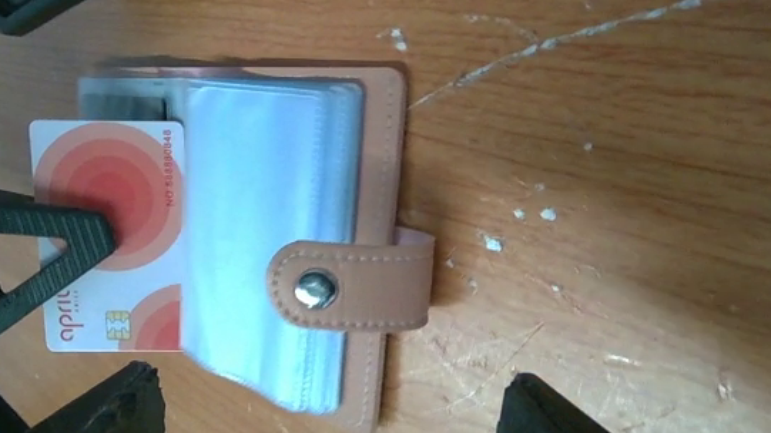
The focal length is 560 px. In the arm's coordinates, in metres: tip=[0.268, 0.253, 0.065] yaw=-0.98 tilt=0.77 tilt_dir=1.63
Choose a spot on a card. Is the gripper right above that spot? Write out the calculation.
Card: pixel (118, 170)
Spot straight below the gripper: (483, 312)
Error right in the picture ≈ -0.122 m
Error up in the picture ≈ 0.033 m
Picture right, in the arm's axes = (cos(yaw), sin(yaw)) = (cos(-0.98), sin(-0.98)) = (0.557, -0.830)
Picture up, in the arm's axes = (-sin(yaw), cos(yaw)) = (0.830, 0.557)
Move = error right × picture right + error up × picture up = -0.122 × (0.557, -0.830) + 0.033 × (0.830, 0.557) = (-0.041, 0.120) m
Goal = tip + move = (0.268, 0.253) + (-0.041, 0.120) = (0.227, 0.373) m
Length of the move = √((-0.041)² + 0.120²) = 0.127 m
Lined up (within 0.02 m)? 0.127 ≥ 0.02, so no
